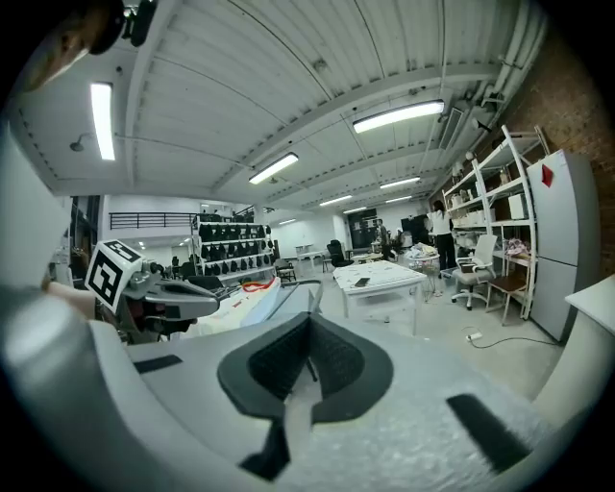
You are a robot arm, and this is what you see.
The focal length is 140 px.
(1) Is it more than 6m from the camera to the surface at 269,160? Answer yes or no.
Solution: no
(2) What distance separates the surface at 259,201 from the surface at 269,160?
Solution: I get 2.2m.
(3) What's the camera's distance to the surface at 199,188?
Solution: Somewhere near 3.0m.
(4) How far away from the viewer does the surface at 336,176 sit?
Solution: 3.6m or so.
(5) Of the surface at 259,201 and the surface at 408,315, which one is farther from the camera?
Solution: It would be the surface at 259,201.
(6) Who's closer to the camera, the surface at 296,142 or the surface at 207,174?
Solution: The surface at 296,142 is closer to the camera.
